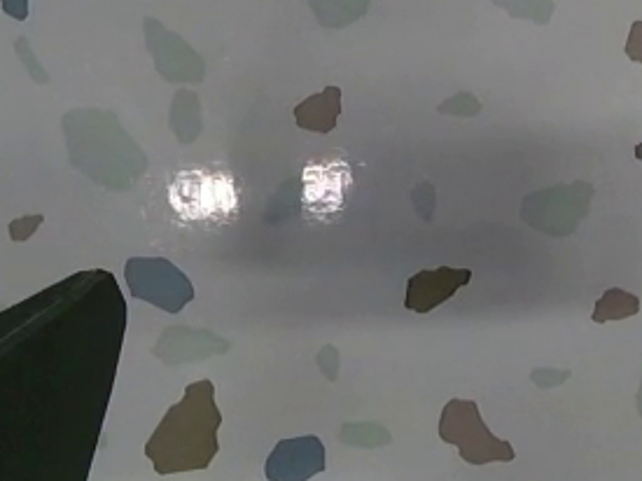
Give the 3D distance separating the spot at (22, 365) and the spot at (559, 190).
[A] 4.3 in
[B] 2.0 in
A
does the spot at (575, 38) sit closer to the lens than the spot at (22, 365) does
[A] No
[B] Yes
A
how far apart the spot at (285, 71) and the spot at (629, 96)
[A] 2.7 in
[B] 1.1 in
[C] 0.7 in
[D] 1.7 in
A
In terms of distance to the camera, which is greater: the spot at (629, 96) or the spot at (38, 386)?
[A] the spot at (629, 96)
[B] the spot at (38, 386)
A
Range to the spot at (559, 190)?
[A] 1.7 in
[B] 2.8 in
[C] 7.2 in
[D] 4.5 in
C
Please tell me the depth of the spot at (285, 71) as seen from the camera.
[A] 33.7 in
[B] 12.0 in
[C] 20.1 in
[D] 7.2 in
D
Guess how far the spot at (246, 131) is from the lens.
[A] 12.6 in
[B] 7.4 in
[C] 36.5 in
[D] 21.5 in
B
